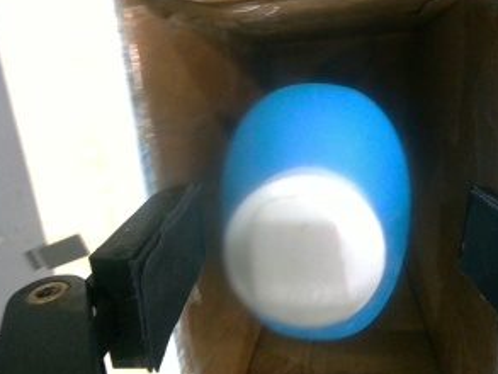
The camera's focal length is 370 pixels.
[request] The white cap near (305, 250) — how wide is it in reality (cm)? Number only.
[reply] 3.2
